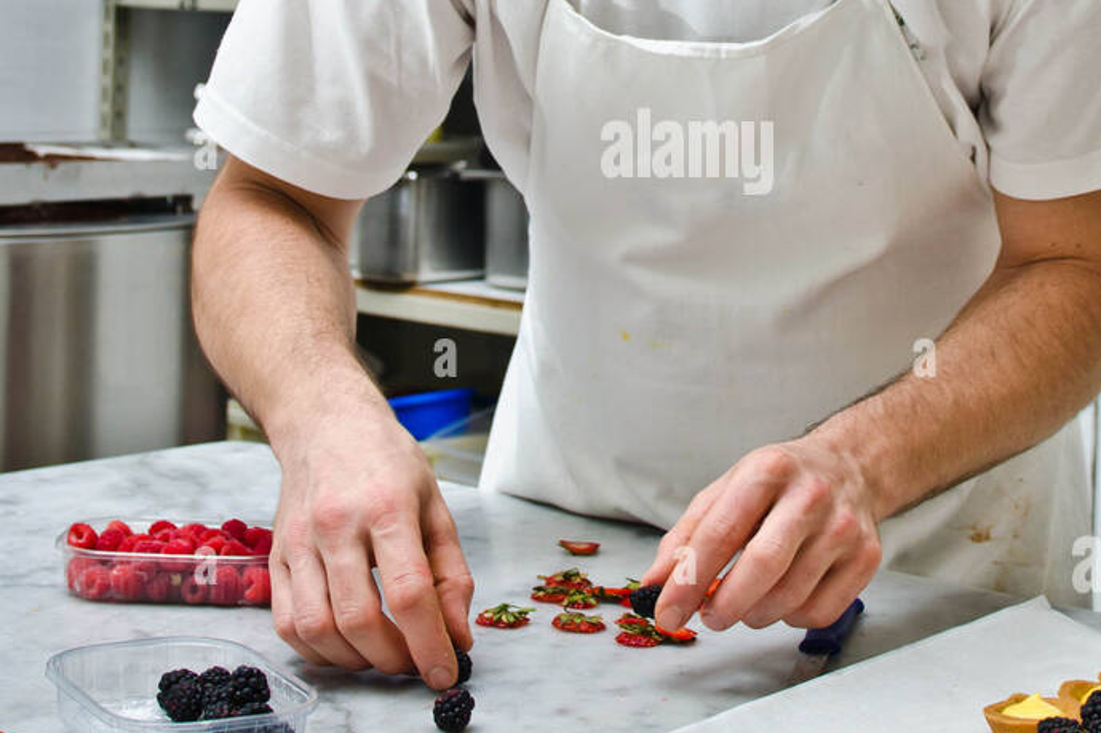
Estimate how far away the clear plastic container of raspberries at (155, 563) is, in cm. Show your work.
Opposite edges: (65, 562), (268, 562)
Physical size ~ 13.7 cm
Apparent size = 268 - 65 = 203 px
Focal length ~ 1960 px
Distance from the camera = focal length * physical size / apparent size = 1960 * 13.7 / 203 = 132.3 cm
